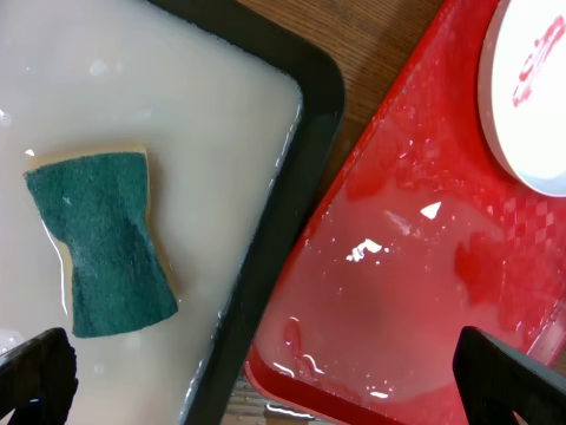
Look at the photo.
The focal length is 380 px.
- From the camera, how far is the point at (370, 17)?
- approx. 0.230 m
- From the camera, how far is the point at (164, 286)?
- approx. 0.196 m
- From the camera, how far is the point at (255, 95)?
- approx. 0.214 m
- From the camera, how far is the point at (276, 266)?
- approx. 0.213 m
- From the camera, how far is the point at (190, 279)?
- approx. 0.222 m
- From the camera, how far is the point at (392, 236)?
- approx. 0.269 m
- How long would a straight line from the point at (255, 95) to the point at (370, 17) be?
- approx. 0.087 m
